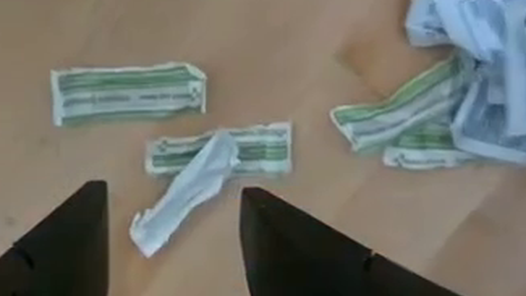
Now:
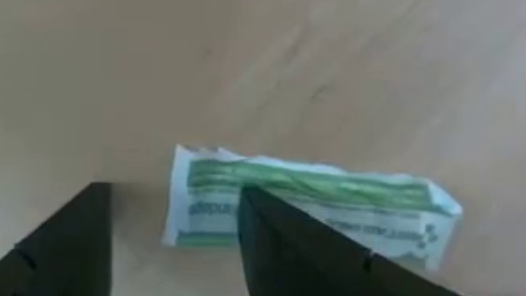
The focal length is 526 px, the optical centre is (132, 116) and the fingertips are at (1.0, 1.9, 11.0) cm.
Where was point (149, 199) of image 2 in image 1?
[41, 103]
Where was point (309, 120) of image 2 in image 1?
[116, 40]
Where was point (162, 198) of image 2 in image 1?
[47, 101]
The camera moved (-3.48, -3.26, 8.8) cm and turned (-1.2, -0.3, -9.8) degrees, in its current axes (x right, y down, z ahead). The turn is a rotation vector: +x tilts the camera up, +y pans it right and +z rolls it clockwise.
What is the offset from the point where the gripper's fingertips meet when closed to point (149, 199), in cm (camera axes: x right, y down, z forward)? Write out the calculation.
Match in image 1: (41, 103)
Lens distortion: small
Without the rotation = (41, 103) rotated by (1.2, 0.3, 9.8) degrees = (48, 77)
Parallax in y = 77 - 199 = -122 px
Pixels from centre = 77 - 116 = -39 px
Depth = (focal length * move down - pixels from centre * move ahead) / parallax = (526 * (-3.26) - (-39) * 8.8) / (-122) = (-1714.76 - (-343.2)) / (-122) = -1371.56 / (-122) = 11.2 cm
Right of the camera = (x - centre x) * depth / focal length = (149 - 132) * 11.2 / 526 = 0.4 cm
Down from the camera = (y - centre y) * depth / focal length = (199 - 116) * 11.2 / 526 = 1.8 cm
From the fingertips = (right, down, depth) - fingertips = (0.4, 1.8, 11.2) - (1.0, 1.9, 11.0) = (-0.6, -0.1, 0.2) cm
Between the fingers? yes
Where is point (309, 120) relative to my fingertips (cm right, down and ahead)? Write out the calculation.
Match in image 1: (116, 40)
Lens distortion: small
Without the rotation = (116, 40) rotated by (1.2, 0.3, 9.8) degrees = (133, 27)
Parallax in x = 133 - 309 = -176 px
Pixels from centre = 133 - 132 = 1 px
Depth = (focal length * move right - pixels from centre * move ahead) / parallax = (526 * (-3.48) - 1 * 8.8) / (-176) = (-1830.48 - 8.8) / (-176) = -1839.28 / (-176) = 10.5 cm
Right of the camera = (x - centre x) * depth / focal length = (309 - 132) * 10.5 / 526 = 3.5 cm
Down from the camera = (y - centre y) * depth / focal length = (120 - 116) * 10.5 / 526 = 0.1 cm
From the fingertips = (right, down, depth) - fingertips = (3.5, 0.1, 10.5) - (1.0, 1.9, 11.0) = (2.5, -1.8, -0.5) cm
Between the fingers? no
